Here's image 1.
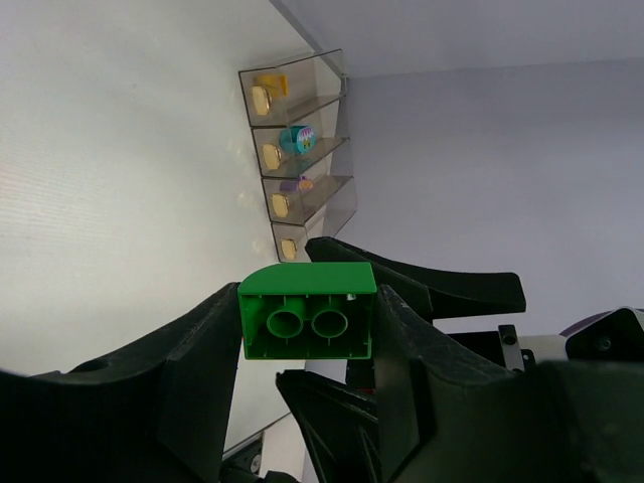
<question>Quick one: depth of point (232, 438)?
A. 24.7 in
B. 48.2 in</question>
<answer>A</answer>
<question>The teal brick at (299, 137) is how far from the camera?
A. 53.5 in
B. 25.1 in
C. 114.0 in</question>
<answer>B</answer>
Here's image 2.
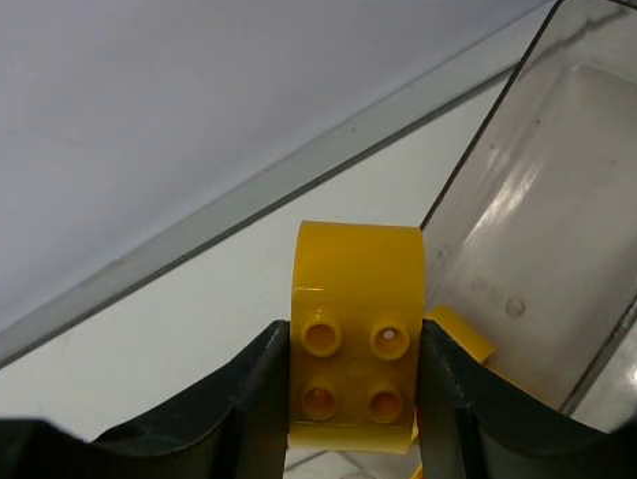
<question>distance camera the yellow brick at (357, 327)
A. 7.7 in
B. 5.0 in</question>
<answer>B</answer>
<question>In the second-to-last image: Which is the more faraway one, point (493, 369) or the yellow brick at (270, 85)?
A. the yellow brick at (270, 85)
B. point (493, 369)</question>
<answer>A</answer>
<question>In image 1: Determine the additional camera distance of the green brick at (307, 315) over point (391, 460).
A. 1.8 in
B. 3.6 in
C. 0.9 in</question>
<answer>A</answer>
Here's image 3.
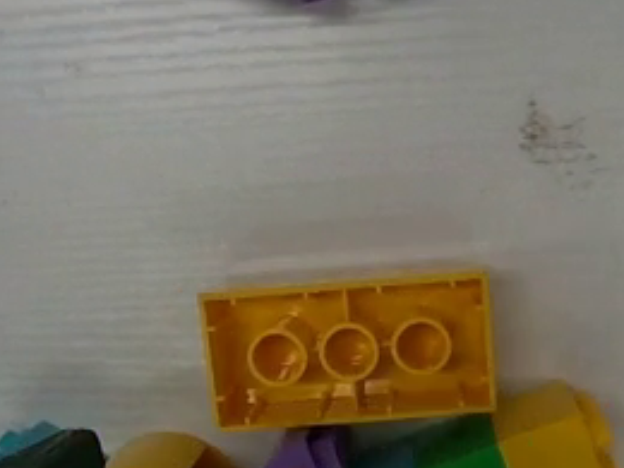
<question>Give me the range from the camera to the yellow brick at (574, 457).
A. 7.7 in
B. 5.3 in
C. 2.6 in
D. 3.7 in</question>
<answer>A</answer>
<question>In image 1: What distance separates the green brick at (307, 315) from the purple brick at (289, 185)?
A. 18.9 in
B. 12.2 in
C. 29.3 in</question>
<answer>A</answer>
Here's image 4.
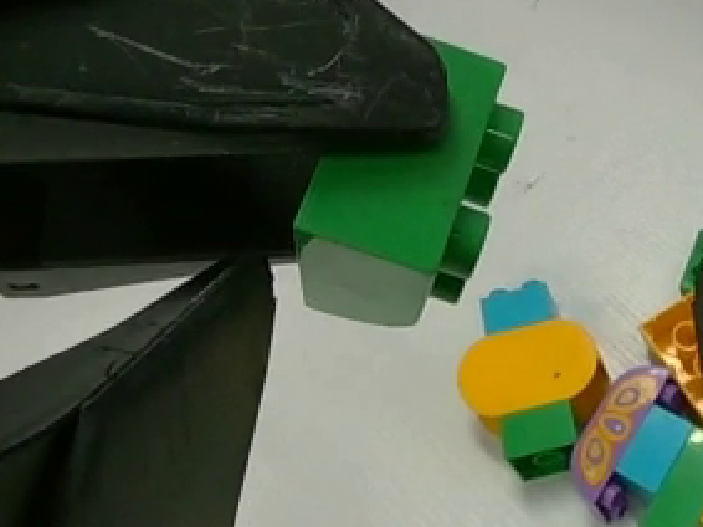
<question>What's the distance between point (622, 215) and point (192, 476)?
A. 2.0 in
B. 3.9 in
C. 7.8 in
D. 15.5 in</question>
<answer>D</answer>
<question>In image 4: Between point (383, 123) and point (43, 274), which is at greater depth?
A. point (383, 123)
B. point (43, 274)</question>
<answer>B</answer>
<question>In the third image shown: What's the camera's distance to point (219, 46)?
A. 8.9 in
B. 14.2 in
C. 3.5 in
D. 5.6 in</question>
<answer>A</answer>
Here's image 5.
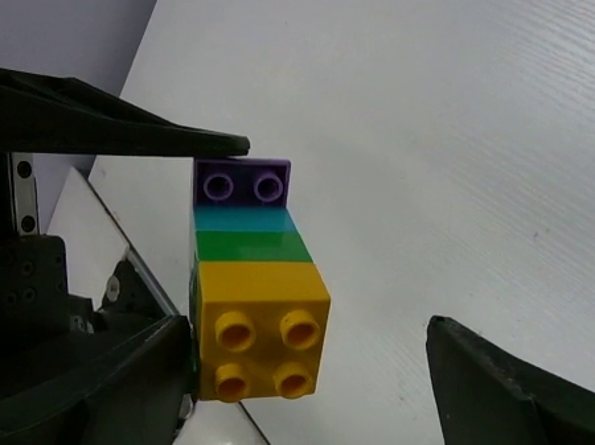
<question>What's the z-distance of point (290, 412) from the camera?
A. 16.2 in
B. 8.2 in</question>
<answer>A</answer>
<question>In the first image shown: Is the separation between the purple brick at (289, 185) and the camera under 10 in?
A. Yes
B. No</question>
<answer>B</answer>
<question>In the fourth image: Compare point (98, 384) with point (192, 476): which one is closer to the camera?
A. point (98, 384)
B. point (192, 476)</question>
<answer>A</answer>
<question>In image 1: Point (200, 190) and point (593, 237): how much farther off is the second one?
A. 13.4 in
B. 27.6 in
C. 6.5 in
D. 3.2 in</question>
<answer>C</answer>
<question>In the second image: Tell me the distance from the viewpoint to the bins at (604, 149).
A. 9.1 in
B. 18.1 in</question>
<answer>A</answer>
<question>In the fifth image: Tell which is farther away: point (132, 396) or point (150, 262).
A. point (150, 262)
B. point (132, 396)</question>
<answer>A</answer>
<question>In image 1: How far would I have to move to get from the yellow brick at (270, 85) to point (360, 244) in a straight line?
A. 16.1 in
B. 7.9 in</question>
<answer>A</answer>
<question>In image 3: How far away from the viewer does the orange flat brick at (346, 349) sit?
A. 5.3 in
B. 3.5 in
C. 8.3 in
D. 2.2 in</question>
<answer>C</answer>
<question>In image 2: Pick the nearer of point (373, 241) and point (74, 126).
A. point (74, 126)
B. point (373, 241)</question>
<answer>B</answer>
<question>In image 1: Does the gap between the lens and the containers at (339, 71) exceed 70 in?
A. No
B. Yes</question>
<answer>A</answer>
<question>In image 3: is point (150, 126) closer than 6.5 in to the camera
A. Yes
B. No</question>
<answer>B</answer>
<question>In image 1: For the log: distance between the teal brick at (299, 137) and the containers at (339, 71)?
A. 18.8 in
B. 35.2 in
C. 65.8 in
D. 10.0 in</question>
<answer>D</answer>
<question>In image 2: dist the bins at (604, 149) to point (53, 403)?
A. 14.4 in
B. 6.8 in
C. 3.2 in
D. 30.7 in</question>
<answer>A</answer>
